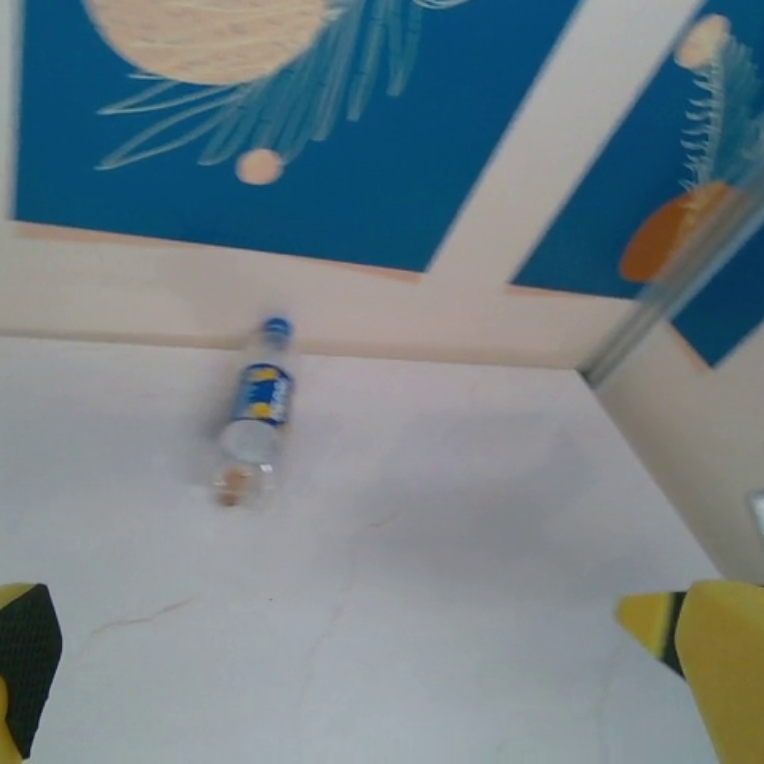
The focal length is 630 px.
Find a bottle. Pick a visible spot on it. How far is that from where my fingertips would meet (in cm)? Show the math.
Where the fingertips would meet: pixel (366, 614), depth ≈ 9.4 cm
Bottle: pixel (250, 438), depth ≈ 54.0 cm
Forward = object depth - fingertip depth = 54.0 - 9.4 = 44.6 cm
Right of the fingertips ≈ -9.2 cm
Down from the fingertips ≈ 1.5 cm
Straight-line distance = √(forward² + right² + down²) = √(44.6² + (-9.2)² + 1.5²) = 45.6 cm
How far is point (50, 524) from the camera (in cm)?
47.6
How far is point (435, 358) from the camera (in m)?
0.84
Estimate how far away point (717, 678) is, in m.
0.08
